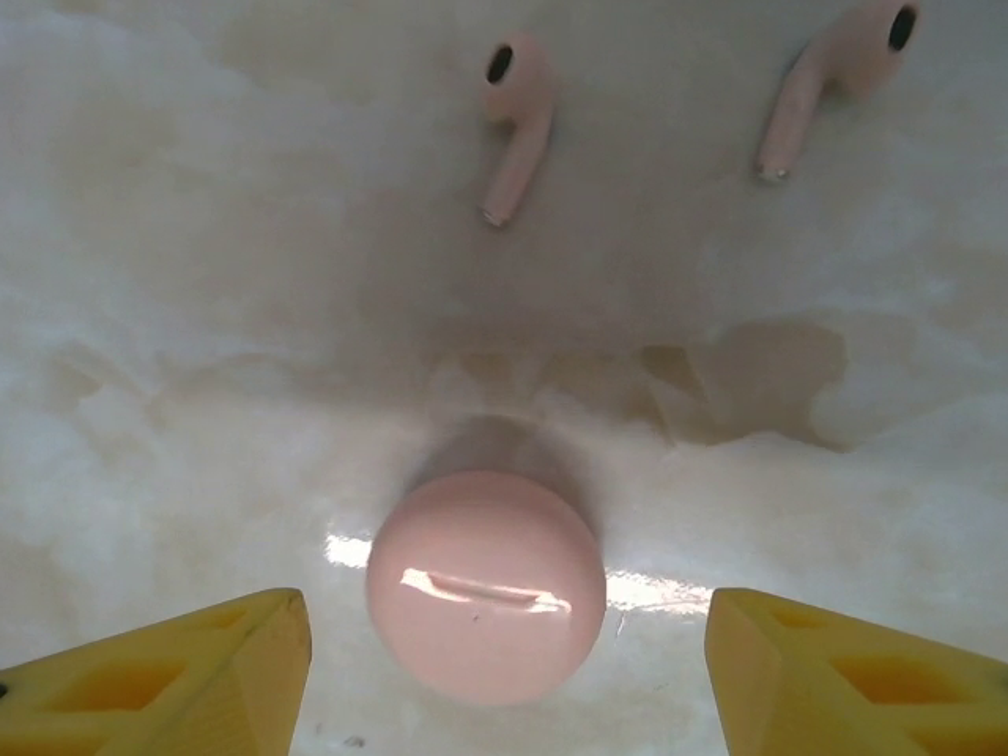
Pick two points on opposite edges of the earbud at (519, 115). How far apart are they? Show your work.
Real size ≈ 2.9 cm
Opposite edges: (518, 204), (520, 34)
Size in the image = √((520 − 518)² + (204 − 34)²) = 170 px
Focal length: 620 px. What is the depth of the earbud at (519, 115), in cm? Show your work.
Distance = focal length × real size ÷ size in the image = 620 × 2.9 ÷ 170 = 10.6 cm
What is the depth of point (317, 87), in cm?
12.1
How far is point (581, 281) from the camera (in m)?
0.12
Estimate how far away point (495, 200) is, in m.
0.12
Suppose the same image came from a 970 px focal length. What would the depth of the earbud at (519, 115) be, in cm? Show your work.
Distance = focal length × real size ÷ size in the image = 970 × 2.9 ÷ 170 = 16.5 cm
